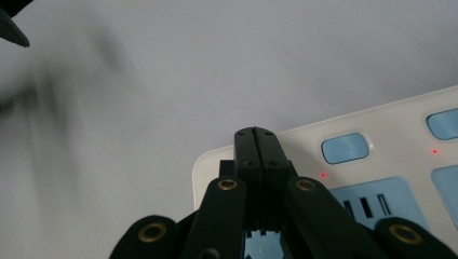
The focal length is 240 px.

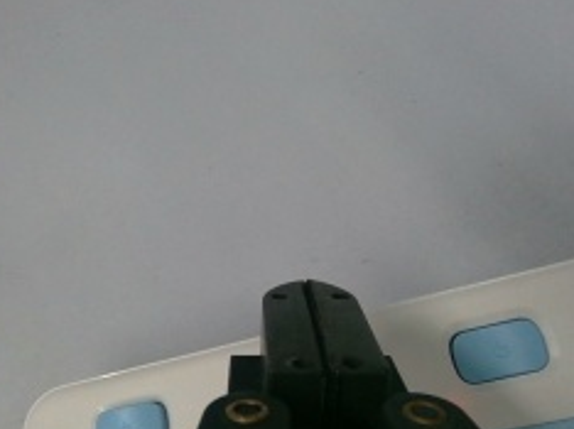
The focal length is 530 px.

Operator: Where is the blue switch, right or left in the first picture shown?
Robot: right
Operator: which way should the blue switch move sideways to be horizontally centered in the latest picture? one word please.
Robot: left
